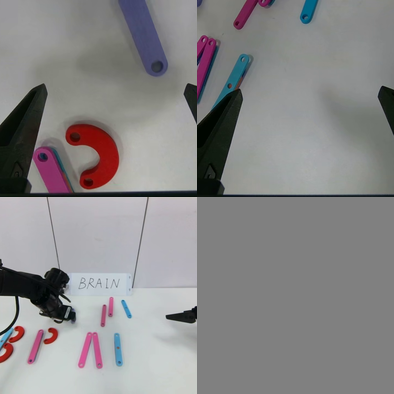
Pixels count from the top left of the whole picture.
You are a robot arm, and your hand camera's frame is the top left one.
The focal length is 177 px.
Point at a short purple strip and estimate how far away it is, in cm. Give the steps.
Location: (144, 38)
Opposite edges: (132, 40), (156, 31)
Span in the image = √((156 - 132)² + (40 - 31)²) = 26 px
Physical span ≈ 1.9 cm
Depth = focal length · physical span / span in the image = 177 · 1.9 / 26 = 12.9 cm
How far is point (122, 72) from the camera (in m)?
0.15
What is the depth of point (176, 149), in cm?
16.8
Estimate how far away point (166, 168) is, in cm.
17.4
